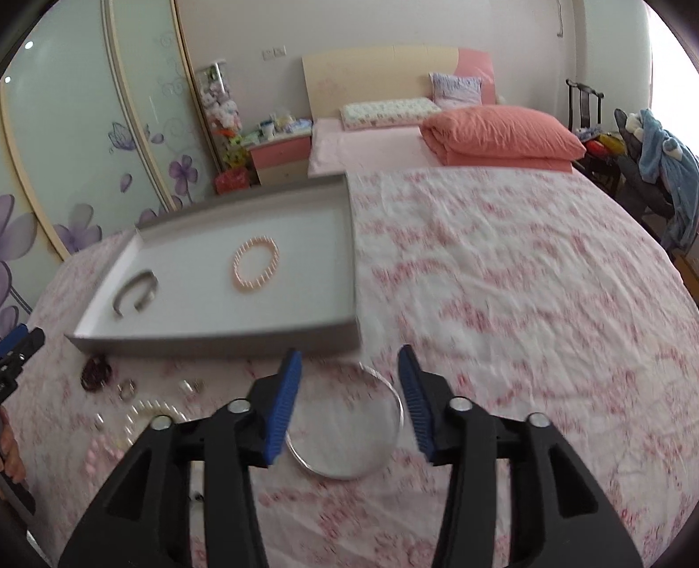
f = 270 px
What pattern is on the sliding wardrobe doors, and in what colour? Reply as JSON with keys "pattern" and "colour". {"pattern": "floral", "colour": "purple"}
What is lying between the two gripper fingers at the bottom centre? It is a thin, silver-coloured ring-shaped bangle.
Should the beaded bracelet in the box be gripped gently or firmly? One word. Gently
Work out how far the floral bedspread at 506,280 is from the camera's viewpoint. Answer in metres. 0.196m
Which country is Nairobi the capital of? Kenya
